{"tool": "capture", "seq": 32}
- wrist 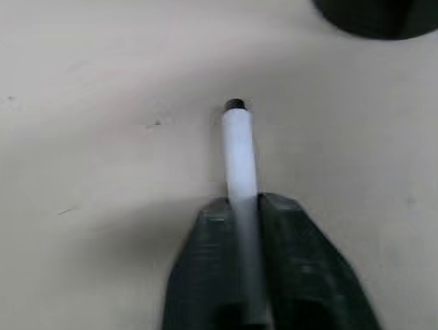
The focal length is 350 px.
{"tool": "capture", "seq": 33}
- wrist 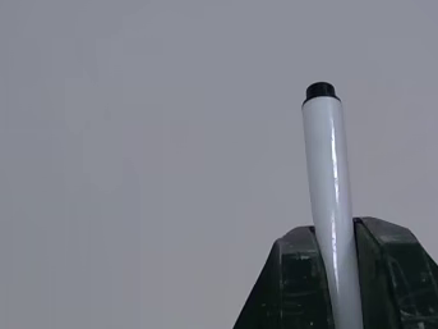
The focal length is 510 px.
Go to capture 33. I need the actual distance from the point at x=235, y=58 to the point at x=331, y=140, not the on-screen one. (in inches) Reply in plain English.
Best guess: 16.8 inches.
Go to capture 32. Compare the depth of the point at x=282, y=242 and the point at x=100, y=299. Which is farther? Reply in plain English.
The point at x=100, y=299 lies farther out.
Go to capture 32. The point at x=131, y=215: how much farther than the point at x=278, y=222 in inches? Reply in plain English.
The point at x=131, y=215 is 1.1 inches farther back.
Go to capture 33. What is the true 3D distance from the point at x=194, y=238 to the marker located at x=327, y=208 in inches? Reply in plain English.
Roughly 16.6 inches in a straight line.
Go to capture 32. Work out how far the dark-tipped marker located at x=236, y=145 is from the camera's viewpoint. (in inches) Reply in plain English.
It's roughly 3.9 inches from the lens.
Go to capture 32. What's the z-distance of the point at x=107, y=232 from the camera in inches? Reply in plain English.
I'd estimate 4.2 inches.
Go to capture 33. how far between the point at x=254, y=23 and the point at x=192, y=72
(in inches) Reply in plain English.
Looks like 3.2 inches.
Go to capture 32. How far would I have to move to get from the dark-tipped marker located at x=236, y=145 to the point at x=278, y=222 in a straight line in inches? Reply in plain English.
Roughly 1.1 inches in a straight line.
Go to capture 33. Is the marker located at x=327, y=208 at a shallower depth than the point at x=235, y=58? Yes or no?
yes
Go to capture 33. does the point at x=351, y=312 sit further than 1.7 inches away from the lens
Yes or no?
yes
